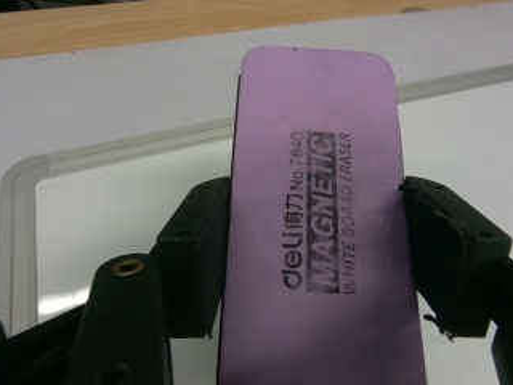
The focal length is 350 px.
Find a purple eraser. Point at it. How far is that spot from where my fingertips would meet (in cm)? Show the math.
Where the fingertips would meet: pixel (313, 215), depth: about 11.4 cm
Purple eraser: pixel (319, 310), depth: about 8.0 cm
Forward = object depth - fingertip depth = 8.0 - 11.4 = -3.4 cm
Right of the fingertips: about -0.1 cm
Down from the fingertips: about 2.0 cm
Total distance = sqrt(forward^2 + right^2 + down^2) = sqrt((-3.4)^2 + (-0.1)^2 + 2.0^2) = 3.9 cm
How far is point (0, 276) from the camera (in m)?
0.178
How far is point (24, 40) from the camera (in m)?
0.304
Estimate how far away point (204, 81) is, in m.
0.272
